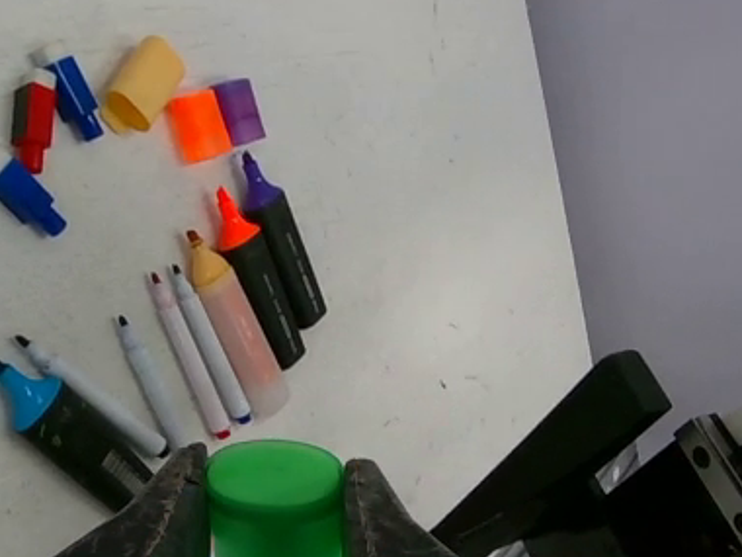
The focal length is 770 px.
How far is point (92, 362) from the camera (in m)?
0.33
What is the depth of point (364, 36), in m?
0.49
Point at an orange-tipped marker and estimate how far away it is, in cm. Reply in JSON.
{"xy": [252, 292], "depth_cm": 39.1}
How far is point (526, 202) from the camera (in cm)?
66.3
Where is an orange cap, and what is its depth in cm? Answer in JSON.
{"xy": [198, 124], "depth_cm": 36.4}
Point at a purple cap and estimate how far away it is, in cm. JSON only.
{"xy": [239, 110], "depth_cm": 38.3}
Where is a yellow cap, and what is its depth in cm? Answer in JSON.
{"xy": [145, 83], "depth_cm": 33.4}
